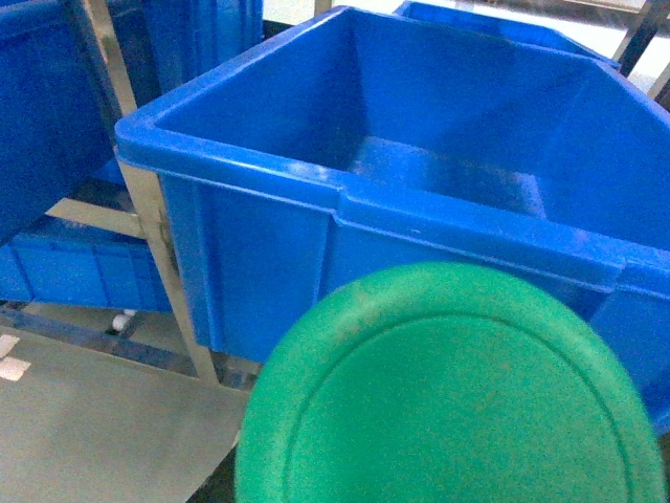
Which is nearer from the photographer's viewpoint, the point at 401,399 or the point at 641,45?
the point at 401,399

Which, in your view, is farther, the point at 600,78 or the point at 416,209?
the point at 600,78

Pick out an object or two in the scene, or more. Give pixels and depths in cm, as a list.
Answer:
- green button [450, 393]: 9.6 cm

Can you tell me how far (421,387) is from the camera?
0.317 feet

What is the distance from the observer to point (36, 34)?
33.8 cm

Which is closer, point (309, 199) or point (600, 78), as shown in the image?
point (309, 199)

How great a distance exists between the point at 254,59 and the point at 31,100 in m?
0.201

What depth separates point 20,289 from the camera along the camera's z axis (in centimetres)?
78.3

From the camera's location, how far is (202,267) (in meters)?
0.245

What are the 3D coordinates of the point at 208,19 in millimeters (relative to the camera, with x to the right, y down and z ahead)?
(-231, -419, 723)

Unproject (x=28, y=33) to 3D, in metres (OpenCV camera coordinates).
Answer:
(-0.248, -0.181, 0.331)

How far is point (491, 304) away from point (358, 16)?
580mm

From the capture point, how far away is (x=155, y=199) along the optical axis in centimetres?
40.5

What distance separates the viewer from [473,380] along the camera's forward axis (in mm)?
96

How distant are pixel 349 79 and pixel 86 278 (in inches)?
23.34

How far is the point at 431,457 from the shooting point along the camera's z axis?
0.092 m

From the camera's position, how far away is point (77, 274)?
76.7cm

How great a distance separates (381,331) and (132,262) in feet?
2.493
